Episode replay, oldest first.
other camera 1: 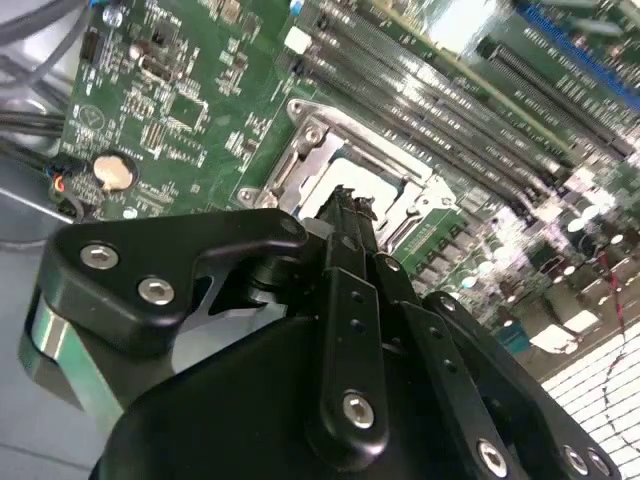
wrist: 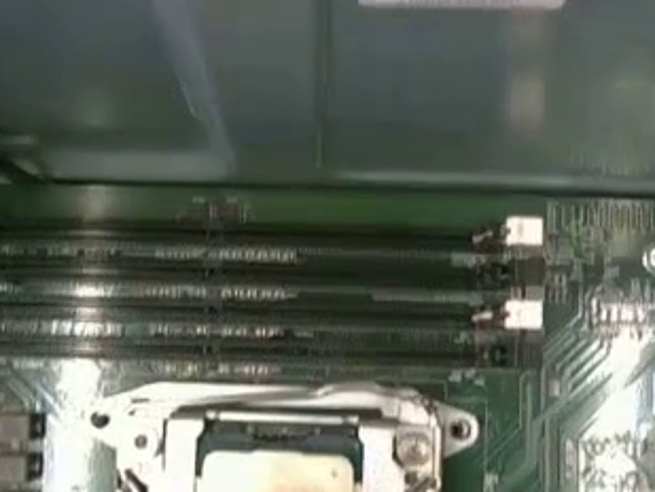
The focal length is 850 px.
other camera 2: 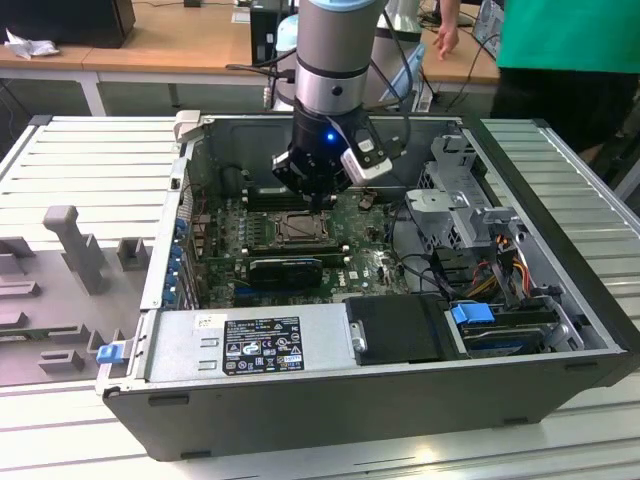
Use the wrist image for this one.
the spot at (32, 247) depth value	22.1 cm.
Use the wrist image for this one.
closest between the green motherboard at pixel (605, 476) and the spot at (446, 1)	The spot at (446, 1).
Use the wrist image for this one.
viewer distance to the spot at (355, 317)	22.0 cm.
